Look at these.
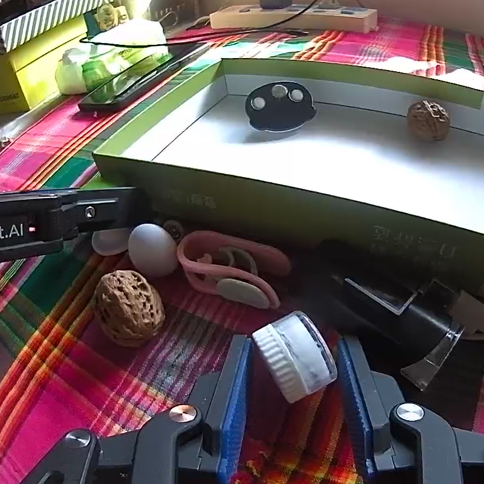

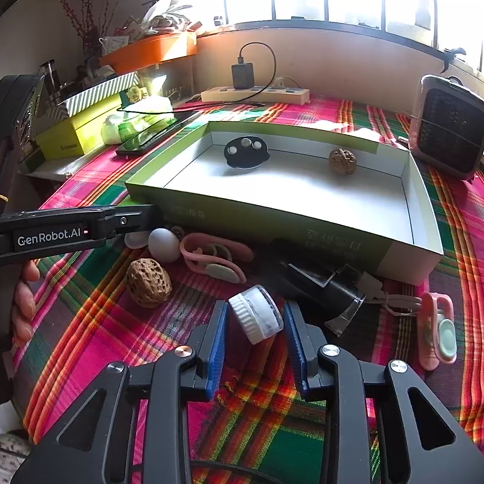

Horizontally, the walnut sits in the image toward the right.
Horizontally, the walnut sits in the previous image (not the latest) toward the right.
